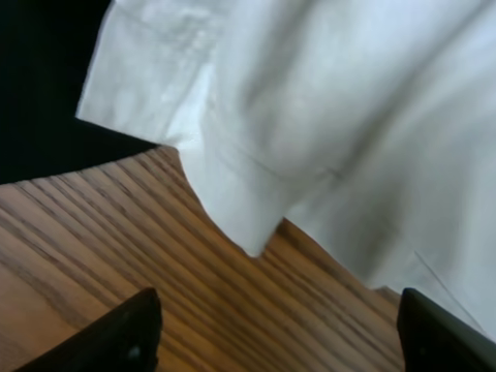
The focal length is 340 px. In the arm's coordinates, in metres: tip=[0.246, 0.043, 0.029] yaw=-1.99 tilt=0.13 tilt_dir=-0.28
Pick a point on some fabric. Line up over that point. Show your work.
Fabric: pixel (24, 42)
Spot straight below the gripper: (282, 235)
Error right in the picture ≈ -0.085 m
Error up in the picture ≈ 0.072 m
Picture right, in the arm's axes = (cos(yaw), sin(yaw)) = (cos(-1.99), sin(-1.99)) = (-0.407, -0.913)
Picture up, in the arm's axes = (-sin(yaw), cos(yaw)) = (0.913, -0.407)
Move = error right × picture right + error up × picture up = -0.085 × (-0.407, -0.913) + 0.072 × (0.913, -0.407) = (0.100, 0.048) m
Goal = tip + move = (0.246, 0.043) + (0.100, 0.048) = (0.346, 0.091) m
Length of the move = √(0.100² + 0.048²) = 0.111 m
Lined up before moving (within 0.02 m)? 0.111 ≥ 0.02, so no
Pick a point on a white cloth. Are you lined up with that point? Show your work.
White cloth: pixel (393, 120)
Spot straight below the gripper: (282, 235)
Error right in the picture ≈ 0.039 m
Error up in the picture ≈ 0.047 m
Picture right, in the arm's axes = (cos(yaw), sin(yaw)) = (cos(-1.99), sin(-1.99)) = (-0.407, -0.913)
Picture up, in the arm's axes = (-sin(yaw), cos(yaw)) = (0.913, -0.407)
Move = error right × picture right + error up × picture up = 0.039 × (-0.407, -0.913) + 0.047 × (0.913, -0.407) = (0.027, -0.055) m
Goal = tip + move = (0.246, 0.043) + (0.027, -0.055) = (0.273, -0.012) m
Length of the move = √(0.027² + (-0.055)²) = 0.061 m
Lined up (within 0.02 m)? 0.061 ≥ 0.02, so no
